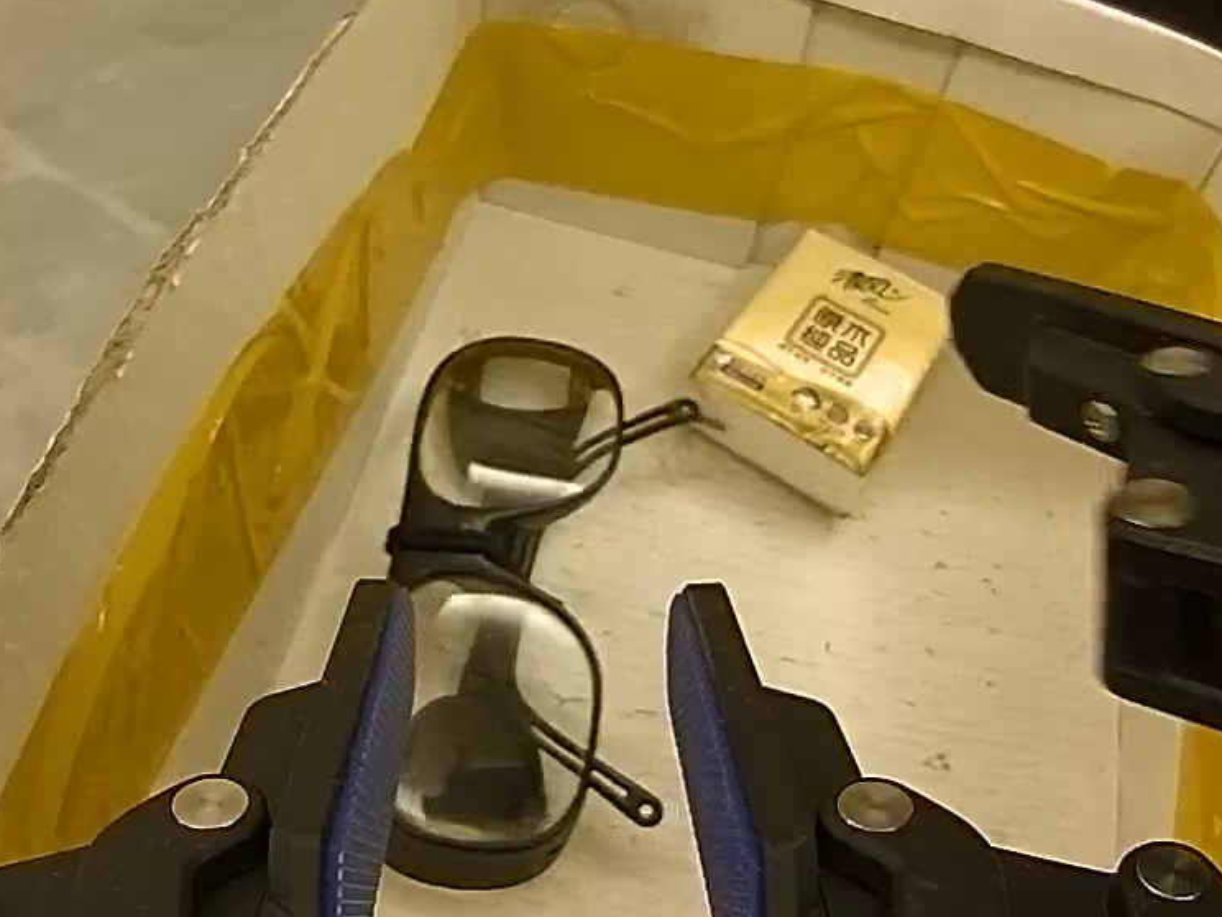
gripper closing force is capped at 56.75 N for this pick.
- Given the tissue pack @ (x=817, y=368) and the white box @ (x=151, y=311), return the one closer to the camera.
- the white box
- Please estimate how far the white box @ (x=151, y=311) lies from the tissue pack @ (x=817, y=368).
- 18.1 centimetres
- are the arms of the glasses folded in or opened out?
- the arms of the glasses are opened out.
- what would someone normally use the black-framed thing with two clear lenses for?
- seeing better or protecting the eyes
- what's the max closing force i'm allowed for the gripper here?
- the closing force is capped at 56.75 N.
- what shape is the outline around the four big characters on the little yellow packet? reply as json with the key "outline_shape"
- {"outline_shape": "square"}
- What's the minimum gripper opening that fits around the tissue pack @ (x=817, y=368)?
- 5.5 centimetres
